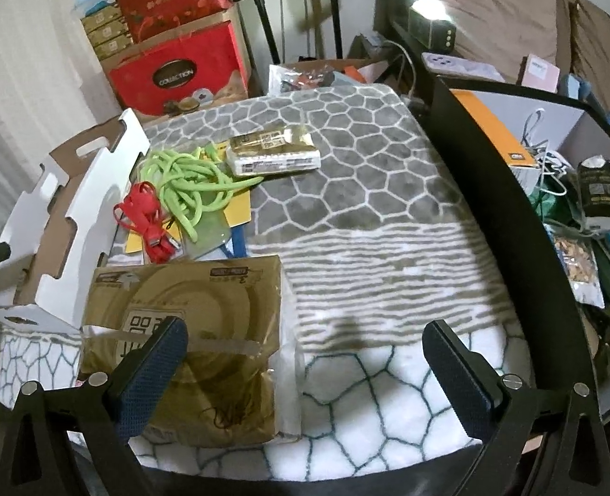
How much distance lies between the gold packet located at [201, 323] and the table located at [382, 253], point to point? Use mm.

130

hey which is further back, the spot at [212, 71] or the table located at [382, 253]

spot at [212, 71]

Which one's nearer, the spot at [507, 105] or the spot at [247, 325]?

spot at [247, 325]

